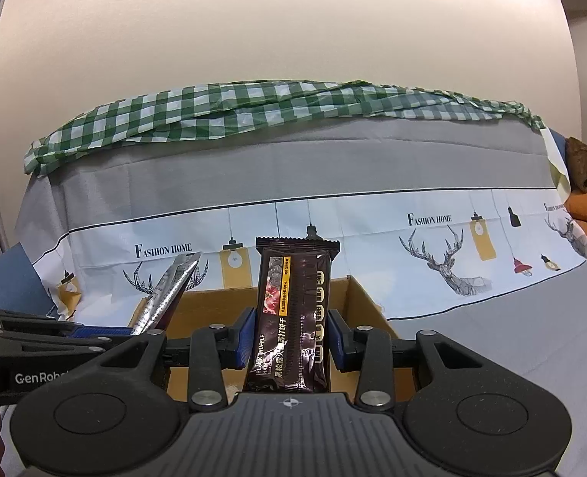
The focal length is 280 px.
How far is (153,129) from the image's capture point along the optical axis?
515 millimetres

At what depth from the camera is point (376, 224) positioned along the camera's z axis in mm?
618

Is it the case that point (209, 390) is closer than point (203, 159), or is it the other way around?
point (209, 390)

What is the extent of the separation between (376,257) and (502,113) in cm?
66.9

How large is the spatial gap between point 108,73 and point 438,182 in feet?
3.06

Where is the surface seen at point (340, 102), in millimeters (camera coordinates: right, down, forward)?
(106, -309, 590)

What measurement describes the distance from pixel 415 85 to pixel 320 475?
36.48 inches

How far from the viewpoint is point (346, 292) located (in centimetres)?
36.9

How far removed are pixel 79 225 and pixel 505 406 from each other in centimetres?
69.8

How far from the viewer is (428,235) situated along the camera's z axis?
621mm

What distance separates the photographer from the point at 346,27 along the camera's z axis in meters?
0.65

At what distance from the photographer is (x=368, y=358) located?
76 mm

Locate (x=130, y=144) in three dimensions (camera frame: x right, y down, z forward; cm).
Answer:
(-34.9, -20.5, 51.8)

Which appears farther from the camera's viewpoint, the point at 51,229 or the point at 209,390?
the point at 51,229

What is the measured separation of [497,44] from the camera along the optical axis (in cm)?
72.7

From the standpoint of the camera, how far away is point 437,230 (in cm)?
62.6

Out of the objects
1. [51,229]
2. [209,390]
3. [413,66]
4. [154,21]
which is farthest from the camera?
[413,66]

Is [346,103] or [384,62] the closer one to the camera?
[346,103]

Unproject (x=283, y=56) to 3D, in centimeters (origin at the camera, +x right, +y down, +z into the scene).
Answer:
(-2.5, -48.4, 65.0)

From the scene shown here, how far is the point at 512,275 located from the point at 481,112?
1.593 feet

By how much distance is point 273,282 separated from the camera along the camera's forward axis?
0.478ft

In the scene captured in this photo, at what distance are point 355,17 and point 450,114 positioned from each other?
398 mm

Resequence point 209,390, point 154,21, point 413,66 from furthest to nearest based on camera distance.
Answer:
point 413,66
point 154,21
point 209,390
